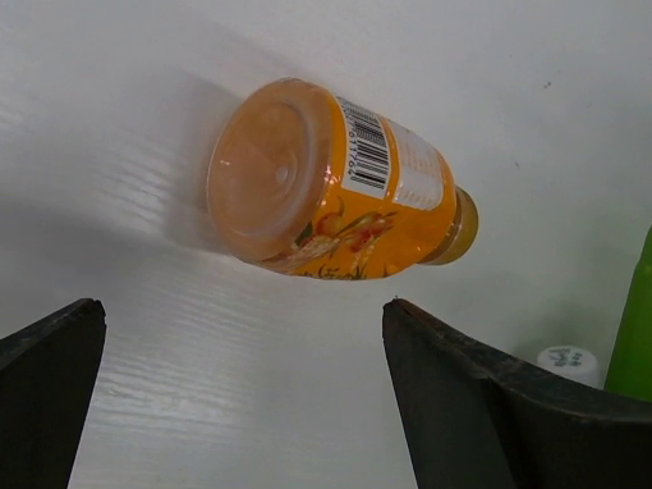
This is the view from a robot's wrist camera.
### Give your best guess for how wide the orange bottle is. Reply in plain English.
Looks like 6.0 centimeters.

